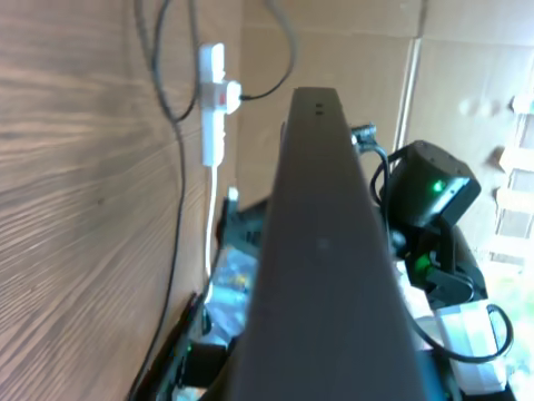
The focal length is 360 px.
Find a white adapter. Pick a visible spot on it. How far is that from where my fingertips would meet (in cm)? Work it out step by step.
Where the fingertips would meet: pixel (278, 329), depth: about 9.5 cm
White adapter: pixel (219, 101), depth: about 59.1 cm
Forward = object depth - fingertip depth = 59.1 - 9.5 = 49.6 cm
Right of the fingertips: about -10.0 cm
Down from the fingertips: about -19.6 cm
Straight-line distance = sqrt(forward^2 + right^2 + down^2) = sqrt(49.6^2 + (-10.0)^2 + (-19.6)^2) = 54.3 cm
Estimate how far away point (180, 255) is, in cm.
56.8
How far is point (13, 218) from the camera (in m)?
0.224
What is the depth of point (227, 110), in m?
0.601
